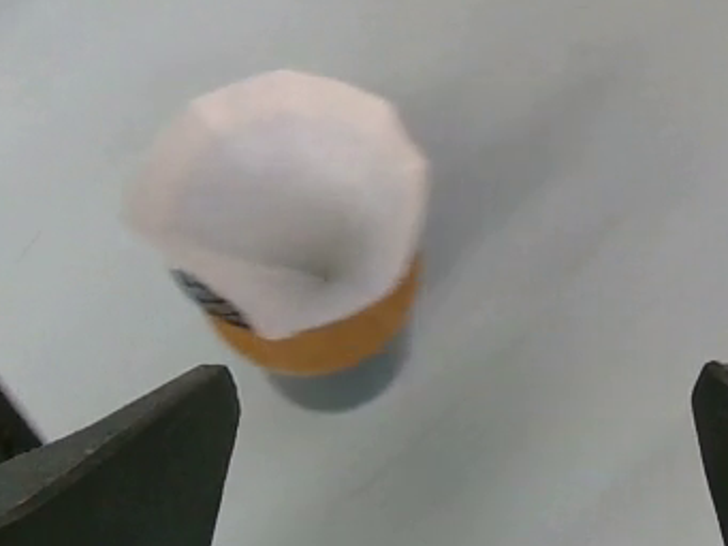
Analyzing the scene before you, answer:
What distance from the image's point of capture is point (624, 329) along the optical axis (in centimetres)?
50.1

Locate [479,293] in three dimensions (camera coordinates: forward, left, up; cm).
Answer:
(51.8, -7.3, -1.3)

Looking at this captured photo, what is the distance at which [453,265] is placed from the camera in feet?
1.73

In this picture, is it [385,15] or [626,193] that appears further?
[385,15]

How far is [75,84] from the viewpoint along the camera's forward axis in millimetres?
595

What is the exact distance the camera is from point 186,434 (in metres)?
0.13

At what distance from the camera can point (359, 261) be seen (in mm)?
332

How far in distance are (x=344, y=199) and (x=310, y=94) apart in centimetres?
4.5

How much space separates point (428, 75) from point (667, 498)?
316 millimetres

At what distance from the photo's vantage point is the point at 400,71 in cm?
57.7

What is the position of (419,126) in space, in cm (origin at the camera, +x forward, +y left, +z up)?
(56.1, -3.8, 9.8)

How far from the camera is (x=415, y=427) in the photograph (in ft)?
1.62

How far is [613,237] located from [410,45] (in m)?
0.20

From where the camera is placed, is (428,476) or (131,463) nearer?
(131,463)

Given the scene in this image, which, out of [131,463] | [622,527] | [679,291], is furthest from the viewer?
[679,291]

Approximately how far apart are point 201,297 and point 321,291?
0.04 meters

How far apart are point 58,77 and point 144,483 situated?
0.54 m

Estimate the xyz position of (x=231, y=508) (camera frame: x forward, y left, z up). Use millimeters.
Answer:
(489, 75, -135)

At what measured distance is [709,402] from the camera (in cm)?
13.6

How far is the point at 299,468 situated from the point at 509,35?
1.066 ft

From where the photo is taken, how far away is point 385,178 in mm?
324

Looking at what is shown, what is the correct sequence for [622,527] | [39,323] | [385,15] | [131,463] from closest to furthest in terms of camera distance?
[131,463] → [622,527] → [39,323] → [385,15]

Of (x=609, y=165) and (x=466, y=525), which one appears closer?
(x=466, y=525)
